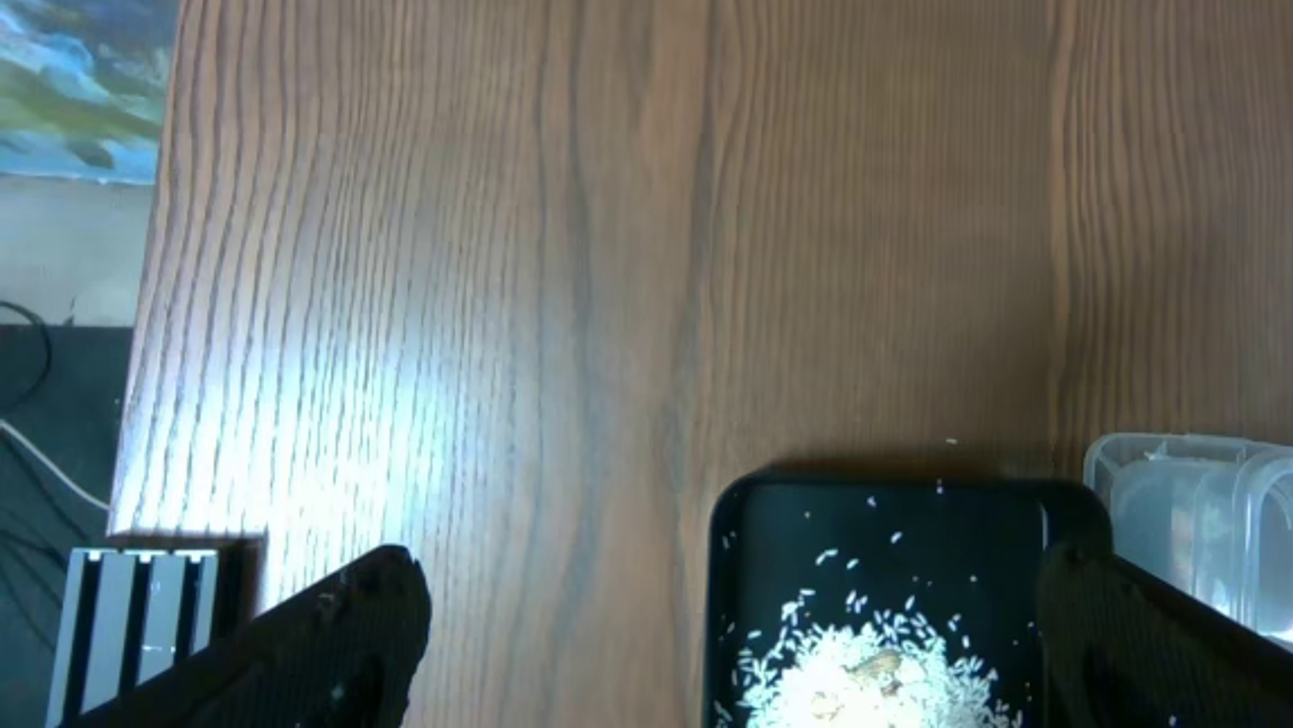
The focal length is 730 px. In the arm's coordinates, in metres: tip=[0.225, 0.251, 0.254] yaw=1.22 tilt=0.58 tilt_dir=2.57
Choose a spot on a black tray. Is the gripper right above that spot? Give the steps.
Black tray: at (978, 528)
Going straight down, the gripper lands at: (646, 452)
Gap right in the picture ≈ 0.168 m
Gap up in the picture ≈ -0.038 m
Picture right, in the arm's axes = (cos(yaw), sin(yaw)) = (cos(1.22), sin(1.22)) = (0.344, 0.939)
Picture up, in the arm's axes = (-sin(yaw), cos(yaw)) = (-0.939, 0.344)
Move = gap right * picture right + gap up * picture up = 0.168 * (0.344, 0.939) + (-0.038) * (-0.939, 0.344) = (0.093, 0.145) m
Goal = tip + move = (0.225, 0.251) + (0.093, 0.145) = (0.318, 0.396) m
Length of the move = sqrt(0.093^2 + 0.145^2) = 0.172 m
Lined up (within 0.02 m)? 0.172 >= 0.02, so no
